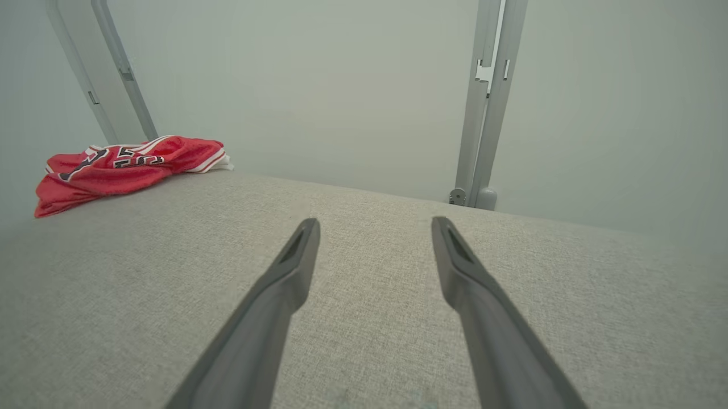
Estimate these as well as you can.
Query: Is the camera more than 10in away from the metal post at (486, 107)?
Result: Yes
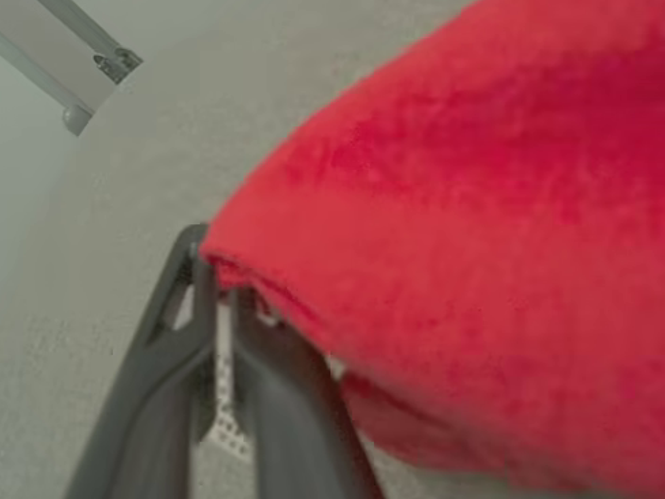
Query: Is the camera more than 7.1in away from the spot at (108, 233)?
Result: Yes
